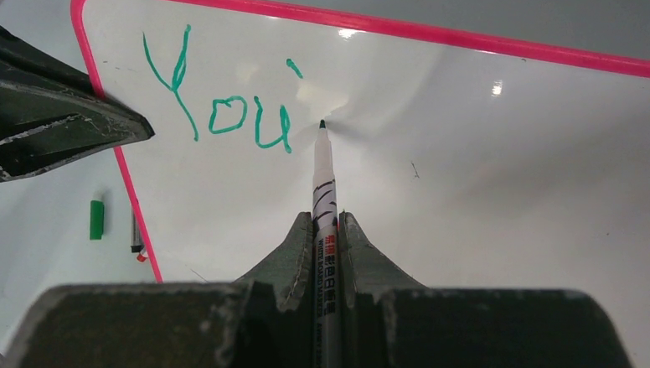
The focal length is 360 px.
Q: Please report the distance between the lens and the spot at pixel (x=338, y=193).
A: Approx. 0.207 meters
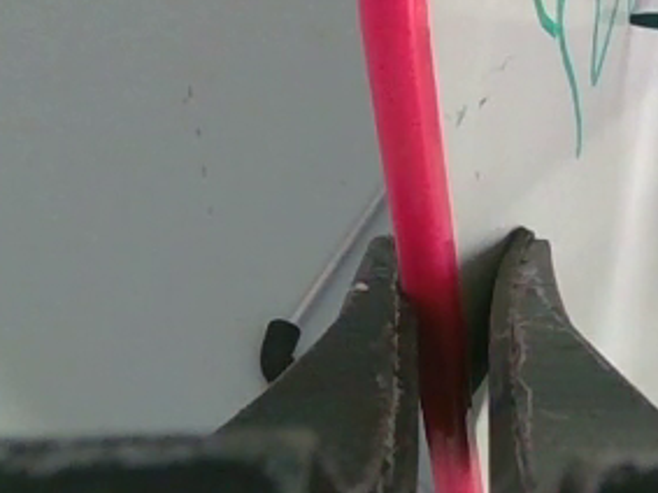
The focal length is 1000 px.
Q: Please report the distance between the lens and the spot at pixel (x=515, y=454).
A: Approx. 0.075 meters
